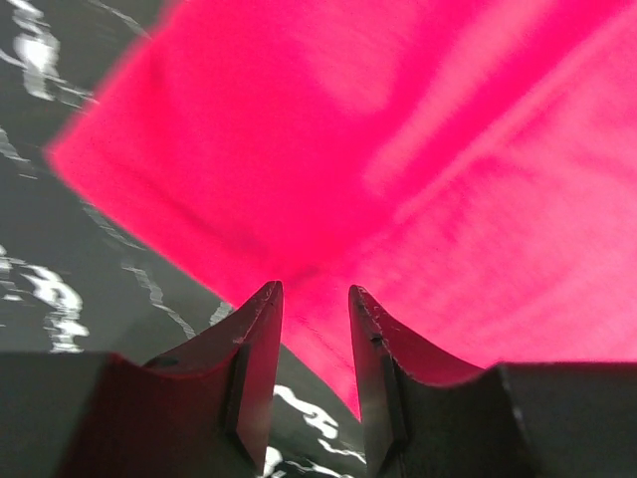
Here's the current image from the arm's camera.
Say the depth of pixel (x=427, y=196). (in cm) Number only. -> 15.7
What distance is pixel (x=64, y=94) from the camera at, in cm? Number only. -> 14.3
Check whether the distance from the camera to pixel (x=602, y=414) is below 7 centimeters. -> yes
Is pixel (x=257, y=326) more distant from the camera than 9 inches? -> no
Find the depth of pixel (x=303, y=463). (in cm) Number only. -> 24.3
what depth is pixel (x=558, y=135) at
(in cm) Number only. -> 14.4
